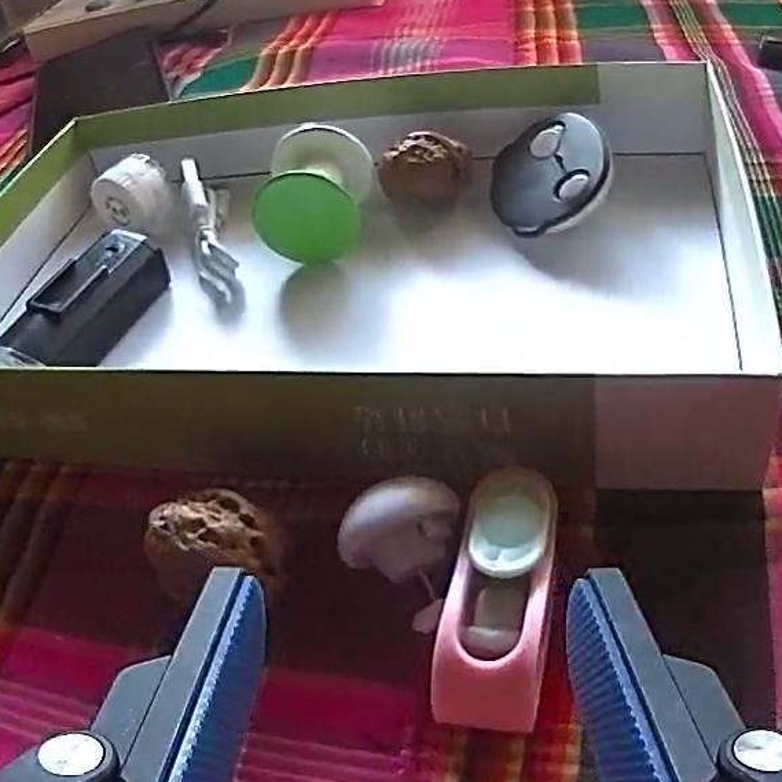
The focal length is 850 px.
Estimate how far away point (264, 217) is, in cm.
25.0
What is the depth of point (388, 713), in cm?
15.2
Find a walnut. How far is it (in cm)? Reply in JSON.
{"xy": [425, 172], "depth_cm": 25.4}
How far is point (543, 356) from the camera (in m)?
0.213
